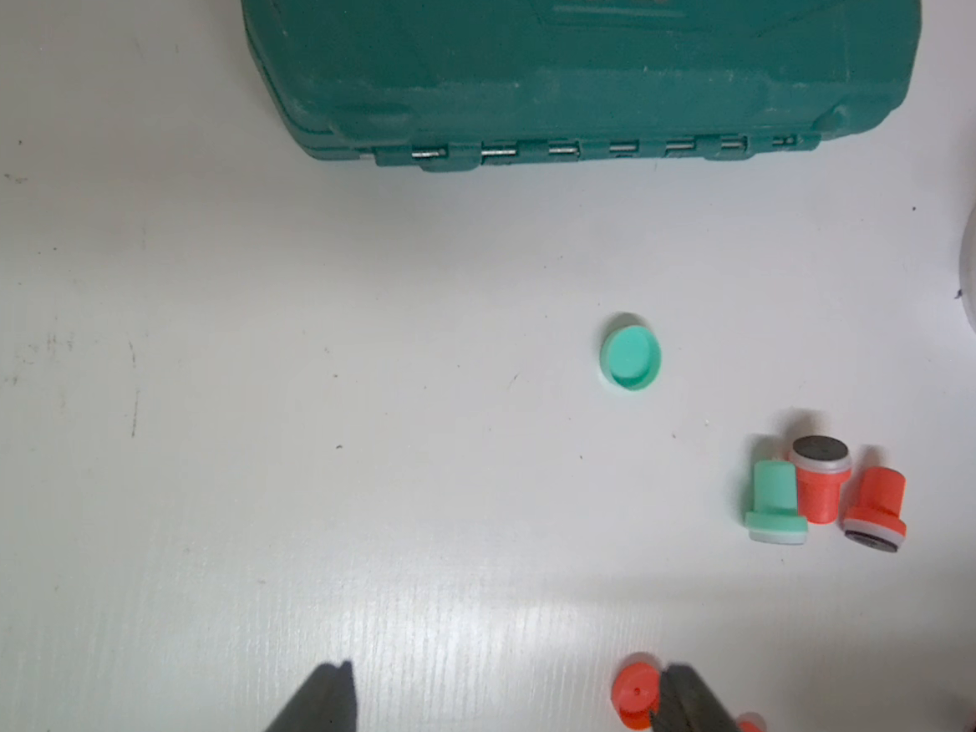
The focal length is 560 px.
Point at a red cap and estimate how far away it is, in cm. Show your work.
Pixel: (634, 693)
Edges: (635, 663), (635, 729)
Apparent size = 729 - 663 = 66 px
Physical size ~ 3.0 cm
Depth = focal length * physical size / apparent size = 560 * 3.0 / 66 = 25.5 cm
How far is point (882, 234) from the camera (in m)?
0.286
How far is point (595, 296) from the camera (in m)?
0.243
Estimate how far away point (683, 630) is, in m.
0.269
